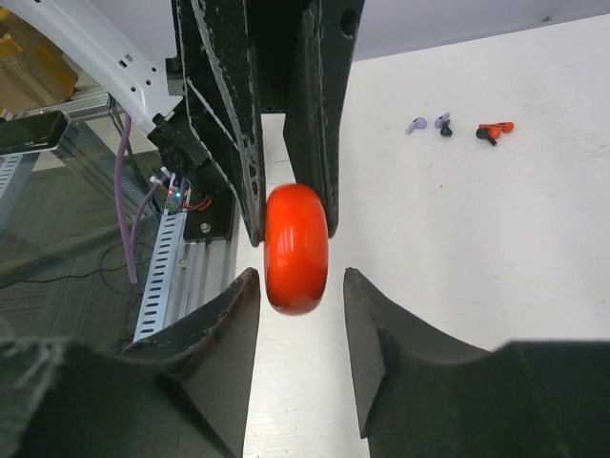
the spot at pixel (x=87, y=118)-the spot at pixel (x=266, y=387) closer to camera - The spot at pixel (x=266, y=387)
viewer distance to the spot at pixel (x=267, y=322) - 42.9 centimeters
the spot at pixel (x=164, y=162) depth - 47.0 centimeters
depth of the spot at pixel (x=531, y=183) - 45.2 centimeters
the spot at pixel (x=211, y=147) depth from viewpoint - 16.8 centimeters
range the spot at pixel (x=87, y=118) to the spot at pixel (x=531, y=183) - 82.7 centimeters
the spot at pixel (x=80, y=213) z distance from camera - 103.5 centimeters
